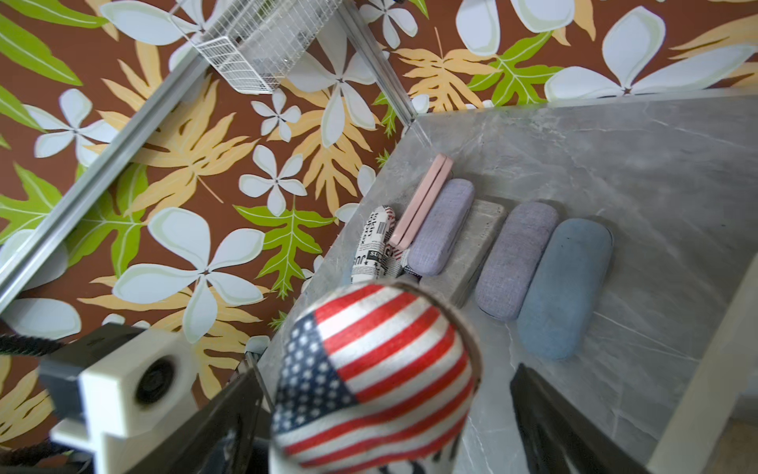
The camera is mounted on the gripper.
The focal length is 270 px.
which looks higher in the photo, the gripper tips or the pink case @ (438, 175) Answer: the pink case @ (438, 175)
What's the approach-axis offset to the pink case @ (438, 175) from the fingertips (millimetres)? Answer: 362
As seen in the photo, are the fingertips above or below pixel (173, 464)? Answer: above
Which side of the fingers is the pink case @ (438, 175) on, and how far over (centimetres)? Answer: right 9.5
